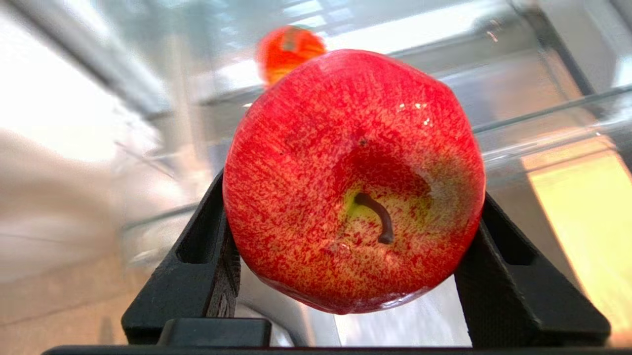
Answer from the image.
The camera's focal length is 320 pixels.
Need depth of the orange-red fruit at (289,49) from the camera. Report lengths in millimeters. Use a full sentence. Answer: In this image, the depth of the orange-red fruit at (289,49) is roughly 319 mm.
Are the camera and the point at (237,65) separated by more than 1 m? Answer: No
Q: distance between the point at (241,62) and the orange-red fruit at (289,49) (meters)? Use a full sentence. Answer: The estimated distance from the orange-red fruit at (289,49) to the point at (241,62) is 0.107 m.
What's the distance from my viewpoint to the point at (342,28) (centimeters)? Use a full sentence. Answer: The depth of the point at (342,28) is 40.2 cm.
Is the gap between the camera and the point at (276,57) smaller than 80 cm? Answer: Yes
